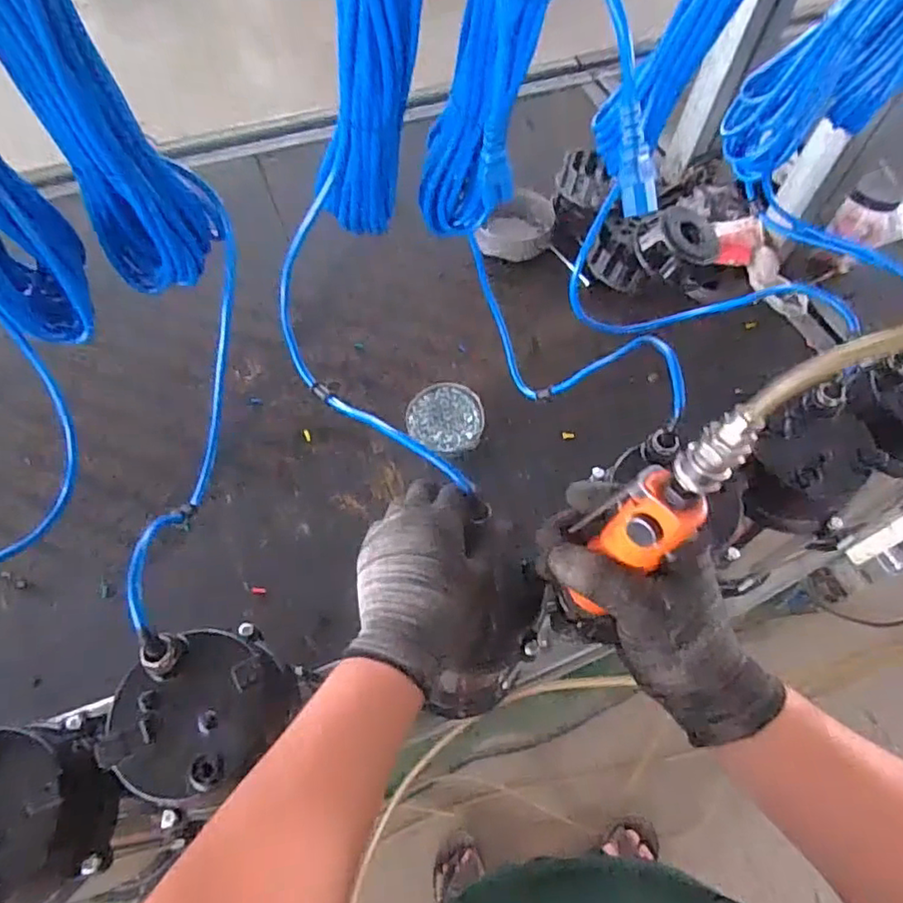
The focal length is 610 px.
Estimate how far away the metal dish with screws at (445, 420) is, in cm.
82.9
